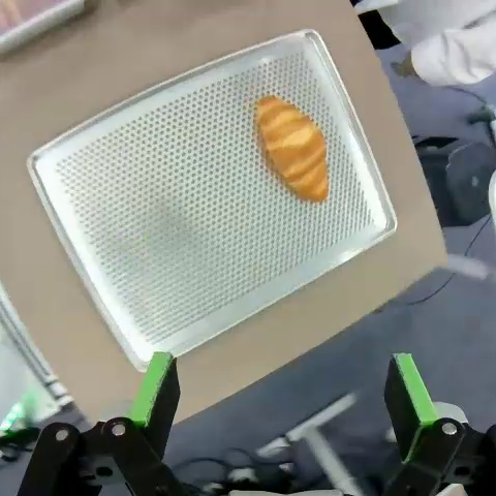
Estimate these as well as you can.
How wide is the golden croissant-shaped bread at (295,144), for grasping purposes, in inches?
Somewhere near 2.8 in.

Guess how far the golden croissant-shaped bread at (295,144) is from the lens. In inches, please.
Somewhere near 16.5 in.

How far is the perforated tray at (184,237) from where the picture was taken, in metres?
Somewhere near 0.443 m.

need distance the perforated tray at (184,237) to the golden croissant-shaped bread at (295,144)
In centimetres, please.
It's about 17.2 cm.

